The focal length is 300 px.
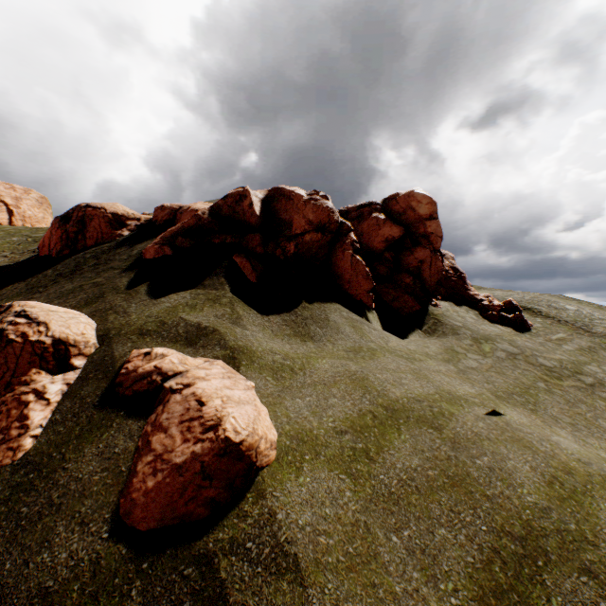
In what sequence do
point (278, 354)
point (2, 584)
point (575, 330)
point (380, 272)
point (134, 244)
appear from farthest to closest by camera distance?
point (575, 330), point (380, 272), point (134, 244), point (278, 354), point (2, 584)

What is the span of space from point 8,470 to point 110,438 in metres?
2.06

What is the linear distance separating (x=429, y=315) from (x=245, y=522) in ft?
55.1

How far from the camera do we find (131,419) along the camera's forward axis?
6719mm

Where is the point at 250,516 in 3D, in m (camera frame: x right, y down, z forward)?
(-0.85, 3.47, 4.93)

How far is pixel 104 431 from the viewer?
6.57 metres

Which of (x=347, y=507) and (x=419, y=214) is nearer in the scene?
(x=347, y=507)

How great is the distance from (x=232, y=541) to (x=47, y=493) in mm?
3731

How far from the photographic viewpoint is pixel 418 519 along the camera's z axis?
580 cm

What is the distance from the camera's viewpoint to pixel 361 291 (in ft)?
51.5

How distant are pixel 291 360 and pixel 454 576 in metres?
5.95

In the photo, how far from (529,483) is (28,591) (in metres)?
9.50

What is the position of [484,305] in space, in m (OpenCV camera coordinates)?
(13.09, 0.17, 21.88)

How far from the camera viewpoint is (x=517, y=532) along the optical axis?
5.90 meters

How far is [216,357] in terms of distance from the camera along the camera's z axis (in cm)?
861

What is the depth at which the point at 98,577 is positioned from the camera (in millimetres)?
4445

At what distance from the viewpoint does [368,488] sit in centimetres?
609

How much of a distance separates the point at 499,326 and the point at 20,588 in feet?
77.4

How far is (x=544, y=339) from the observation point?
62.1ft

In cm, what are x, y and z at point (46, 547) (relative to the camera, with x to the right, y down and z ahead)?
(-408, 390, 483)

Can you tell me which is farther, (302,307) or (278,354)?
(302,307)

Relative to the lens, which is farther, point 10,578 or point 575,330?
point 575,330

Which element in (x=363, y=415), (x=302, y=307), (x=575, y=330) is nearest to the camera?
(x=363, y=415)
